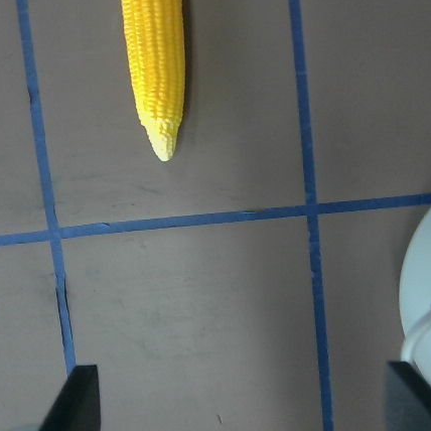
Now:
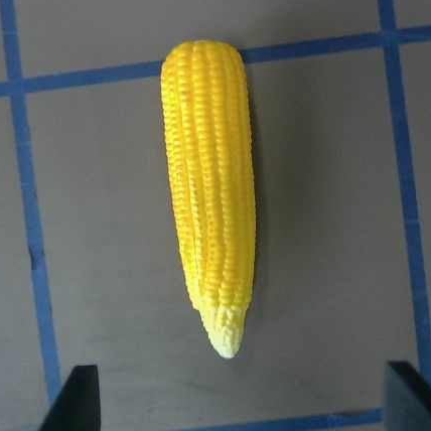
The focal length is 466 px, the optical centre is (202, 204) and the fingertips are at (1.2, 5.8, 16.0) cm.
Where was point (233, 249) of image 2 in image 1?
[165, 77]
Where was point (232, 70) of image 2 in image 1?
out of view
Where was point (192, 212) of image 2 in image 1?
[138, 51]
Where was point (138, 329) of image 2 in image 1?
[106, 148]
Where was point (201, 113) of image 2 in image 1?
out of view
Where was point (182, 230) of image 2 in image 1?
[132, 66]
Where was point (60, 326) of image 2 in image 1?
[51, 145]
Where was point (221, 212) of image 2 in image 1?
[157, 50]
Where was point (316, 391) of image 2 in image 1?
[231, 195]
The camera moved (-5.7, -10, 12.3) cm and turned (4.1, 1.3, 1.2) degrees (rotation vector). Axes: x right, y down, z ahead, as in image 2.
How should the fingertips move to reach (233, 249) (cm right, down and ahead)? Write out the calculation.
In image 1: (165, 77)
Lens distortion: small
With the camera's turn undone = (165, 77) rotated by (-4.1, -1.3, -1.2) degrees = (153, 113)
Disparity in y = 113 - 249 = -136 px
Pixels from centre = 113 - 204 = -91 px
Depth = (focal length × move down - pixels from centre × move ahead) / disparity = (466 × (-10) - (-91) × 12.3) / (-136) = (-4660 - (-1119.3)) / (-136) = -3540.7 / (-136) = 26.0 cm
Right of the camera = (x - centre x) × depth / focal length = (233 - 202) × 26.0 / 466 = 1.7 cm
Down from the camera = (y - centre y) × depth / focal length = (249 - 204) × 26.0 / 466 = 2.5 cm
From the fingertips = (right, down, depth) - fingertips = (1.7, 2.5, 26.0) - (1.2, 5.8, 16.0) = (0.5, -3.3, 10.0) cm
Is that point where the fingertips would close? no
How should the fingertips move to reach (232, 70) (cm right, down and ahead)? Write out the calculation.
In image 1: out of view, so can't triangulate
Depth by eye ≈ 25.7 cm
Right of the camera = (x - centre x) × depth / focal length = (232 - 202) × 25.7 / 466 = 1.7 cm
Down from the camera = (y - centre y) × depth / focal length = (70 - 204) × 25.7 / 466 = -7.4 cm
From the fingertips = (right, down, depth) - fingertips = (1.7, -7.4, 25.7) - (1.2, 5.8, 16.0) = (0.5, -13.2, 9.7) cm
Is that point where the fingertips would close? no
